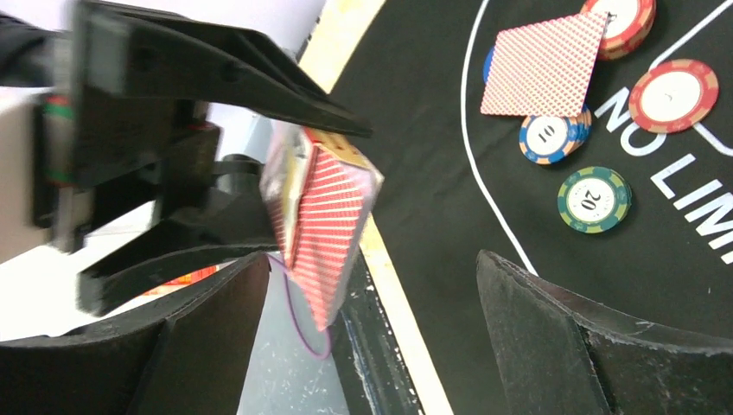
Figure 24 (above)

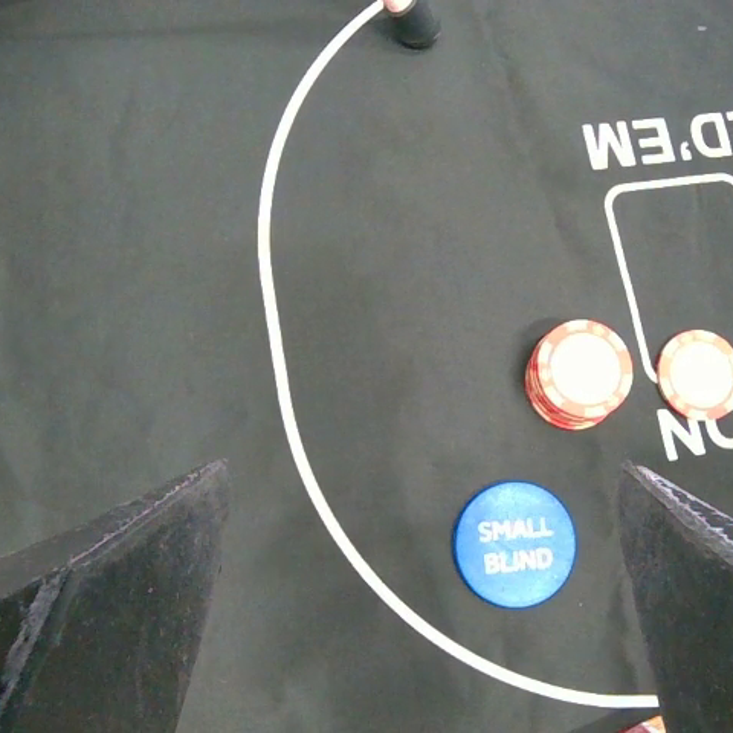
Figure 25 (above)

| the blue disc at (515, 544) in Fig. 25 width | 4.9 cm |
